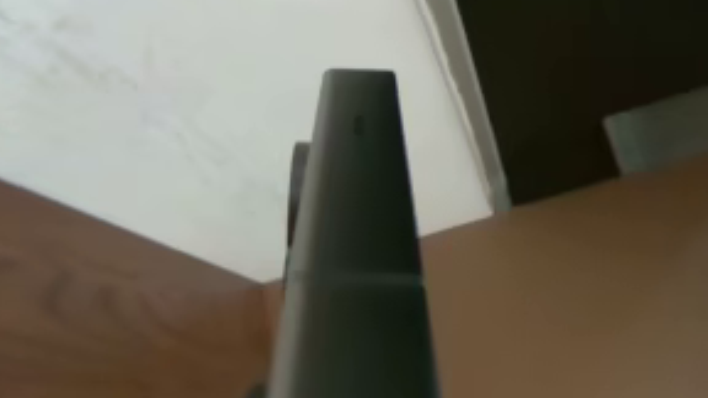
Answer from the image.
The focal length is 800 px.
Query: Camera-wise, the spot at pixel x=288, y=97 or the spot at pixel x=669, y=271, which is closer?
Result: the spot at pixel x=288, y=97
Query: Camera-wise, the spot at pixel x=74, y=84 or the spot at pixel x=566, y=116, which is closer?
Result: the spot at pixel x=74, y=84
Query: Camera-wise, the spot at pixel x=70, y=200 or the spot at pixel x=249, y=97, which is closer?
Result: the spot at pixel x=249, y=97
Query: Measure the straight-line distance from the spot at pixel x=249, y=97 to the spot at pixel x=566, y=116.
Result: approx. 42.7 cm
Query: Tell me the distance from the camera to the spot at pixel x=542, y=374.
Result: approx. 106.4 cm
